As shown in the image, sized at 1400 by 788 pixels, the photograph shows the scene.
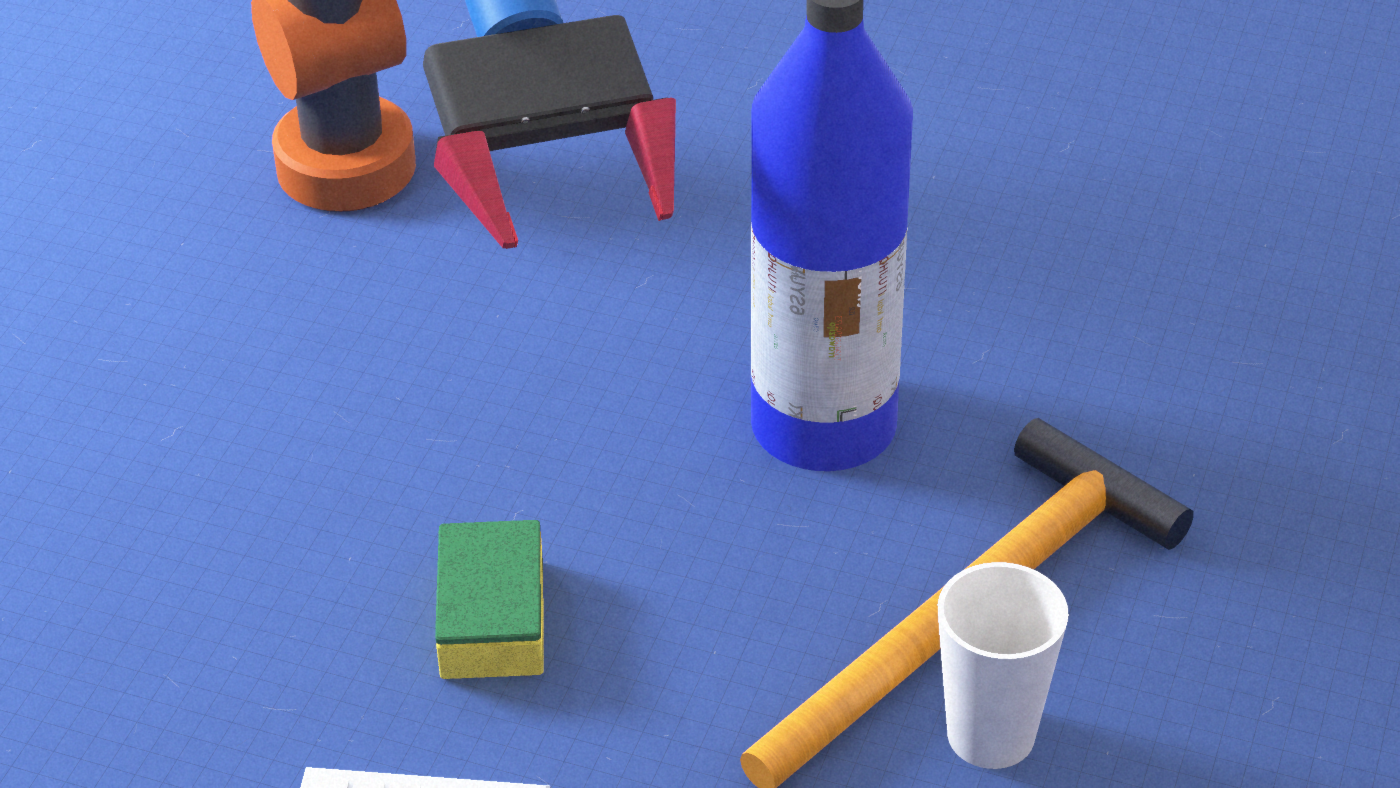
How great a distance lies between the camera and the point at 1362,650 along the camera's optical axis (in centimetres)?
150.5

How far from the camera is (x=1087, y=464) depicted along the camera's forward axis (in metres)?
1.578

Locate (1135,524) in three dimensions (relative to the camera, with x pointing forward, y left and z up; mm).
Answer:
(1560, -249, -75)

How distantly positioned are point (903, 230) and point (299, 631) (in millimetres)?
405

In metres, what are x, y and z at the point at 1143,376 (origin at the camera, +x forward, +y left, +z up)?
(1.669, -0.271, 0.011)

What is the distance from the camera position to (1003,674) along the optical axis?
1383 mm

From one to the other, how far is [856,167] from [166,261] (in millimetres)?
524

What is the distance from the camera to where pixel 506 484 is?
5.274 feet

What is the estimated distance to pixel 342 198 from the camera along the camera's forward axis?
178.2 centimetres

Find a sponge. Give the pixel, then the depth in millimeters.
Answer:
(489, 599), 1493 millimeters

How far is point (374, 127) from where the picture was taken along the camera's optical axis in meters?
1.785

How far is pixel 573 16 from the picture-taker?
1.953 meters

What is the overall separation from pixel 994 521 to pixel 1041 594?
16.7cm

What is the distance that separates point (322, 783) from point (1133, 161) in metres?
0.724

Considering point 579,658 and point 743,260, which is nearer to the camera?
point 579,658

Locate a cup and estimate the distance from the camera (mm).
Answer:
(994, 684), 1390 mm

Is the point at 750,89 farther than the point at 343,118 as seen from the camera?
Yes

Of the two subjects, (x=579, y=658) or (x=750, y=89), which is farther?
(x=750, y=89)

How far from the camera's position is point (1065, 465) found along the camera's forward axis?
1583mm
